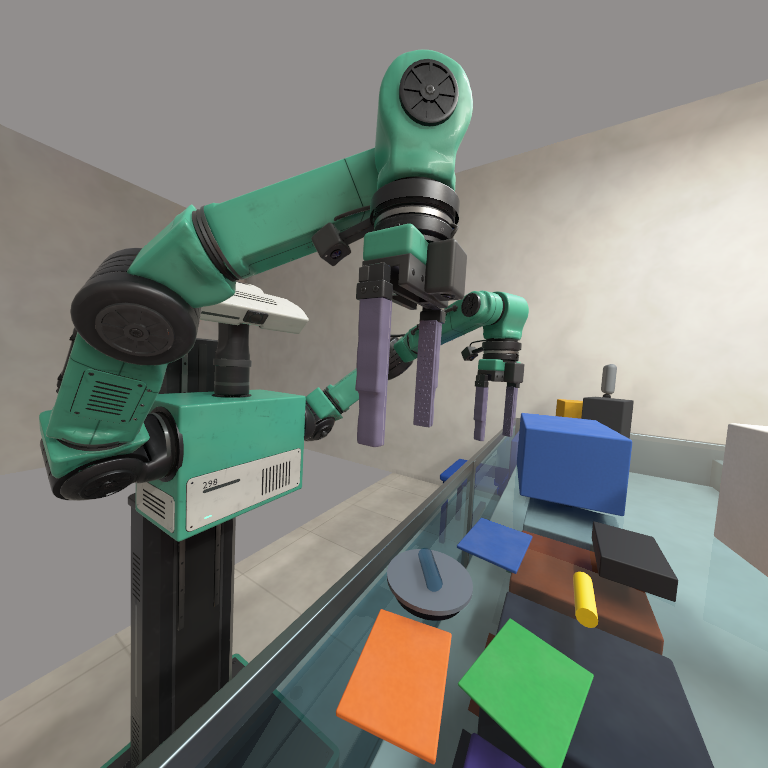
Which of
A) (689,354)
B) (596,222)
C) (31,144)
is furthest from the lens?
(31,144)

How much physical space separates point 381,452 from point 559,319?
7.098 ft

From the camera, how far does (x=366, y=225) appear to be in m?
0.243

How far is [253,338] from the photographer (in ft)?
14.569

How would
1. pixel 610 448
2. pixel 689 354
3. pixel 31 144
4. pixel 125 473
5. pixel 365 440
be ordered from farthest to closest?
pixel 31 144
pixel 689 354
pixel 610 448
pixel 125 473
pixel 365 440

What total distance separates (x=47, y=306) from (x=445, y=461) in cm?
413.2

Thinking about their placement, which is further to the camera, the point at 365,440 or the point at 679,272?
the point at 679,272

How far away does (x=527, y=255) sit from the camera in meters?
2.478

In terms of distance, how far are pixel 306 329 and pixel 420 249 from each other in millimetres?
3854

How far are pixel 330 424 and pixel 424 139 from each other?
0.602 meters

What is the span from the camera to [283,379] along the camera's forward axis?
4113 mm

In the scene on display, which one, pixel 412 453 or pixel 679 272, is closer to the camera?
pixel 679 272

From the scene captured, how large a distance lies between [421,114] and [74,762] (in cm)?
167.9

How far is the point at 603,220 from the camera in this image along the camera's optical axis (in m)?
2.206

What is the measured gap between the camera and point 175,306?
0.259 metres

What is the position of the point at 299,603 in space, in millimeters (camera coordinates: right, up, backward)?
(-412, -1069, -1415)

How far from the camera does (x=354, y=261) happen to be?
3.420 m

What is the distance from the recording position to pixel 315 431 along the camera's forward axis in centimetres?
68.7

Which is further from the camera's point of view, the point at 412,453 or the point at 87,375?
the point at 412,453

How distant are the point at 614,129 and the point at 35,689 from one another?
169.29 inches

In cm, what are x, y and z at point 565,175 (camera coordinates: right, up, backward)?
(145.2, 166.8, -232.3)

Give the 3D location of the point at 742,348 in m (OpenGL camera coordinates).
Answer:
(2.292, 0.227, -1.857)

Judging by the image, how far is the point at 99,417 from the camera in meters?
0.319
